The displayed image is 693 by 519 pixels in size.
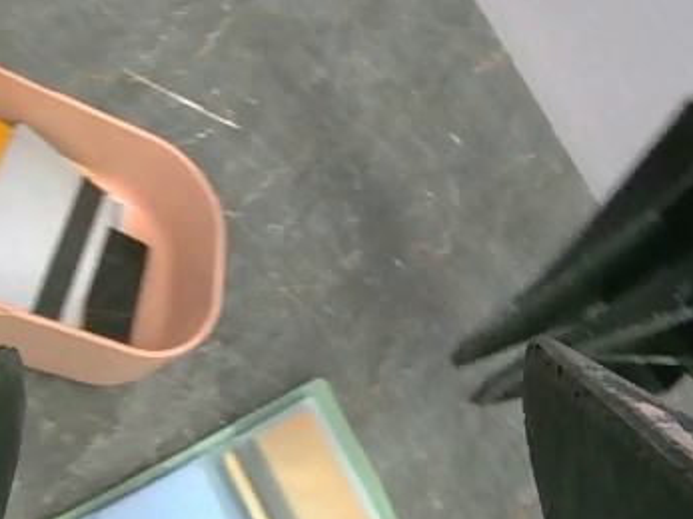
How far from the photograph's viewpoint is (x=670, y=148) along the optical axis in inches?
11.84

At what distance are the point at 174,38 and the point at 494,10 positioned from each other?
0.39 metres

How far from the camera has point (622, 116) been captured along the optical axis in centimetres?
72.8

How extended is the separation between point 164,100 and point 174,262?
10.3 cm

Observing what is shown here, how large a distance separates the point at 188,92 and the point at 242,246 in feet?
0.29

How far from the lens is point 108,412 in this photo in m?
0.34

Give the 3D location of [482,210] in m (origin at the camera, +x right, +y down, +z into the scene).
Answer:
(0.090, -0.033, 0.593)

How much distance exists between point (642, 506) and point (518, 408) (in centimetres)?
42.9

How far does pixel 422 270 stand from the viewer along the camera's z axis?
1.700 ft

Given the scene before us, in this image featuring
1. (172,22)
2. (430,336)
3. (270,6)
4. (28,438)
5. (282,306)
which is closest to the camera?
(28,438)

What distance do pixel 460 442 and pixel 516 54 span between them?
0.40 meters

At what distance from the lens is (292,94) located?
1.667 feet

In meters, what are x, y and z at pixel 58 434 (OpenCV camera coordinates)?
(-0.109, 0.066, 0.319)

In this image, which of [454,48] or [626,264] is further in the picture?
[454,48]

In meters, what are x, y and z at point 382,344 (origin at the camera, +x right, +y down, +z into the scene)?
(0.018, 0.045, 0.465)

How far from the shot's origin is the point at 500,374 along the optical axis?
313 mm

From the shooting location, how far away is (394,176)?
541 millimetres

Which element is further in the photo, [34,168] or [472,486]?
[472,486]

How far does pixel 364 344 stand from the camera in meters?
0.46

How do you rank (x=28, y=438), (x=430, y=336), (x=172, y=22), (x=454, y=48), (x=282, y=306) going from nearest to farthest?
(x=28, y=438), (x=282, y=306), (x=172, y=22), (x=430, y=336), (x=454, y=48)

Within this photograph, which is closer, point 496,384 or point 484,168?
point 496,384

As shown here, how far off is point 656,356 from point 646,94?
0.44 m

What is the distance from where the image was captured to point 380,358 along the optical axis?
45.9cm
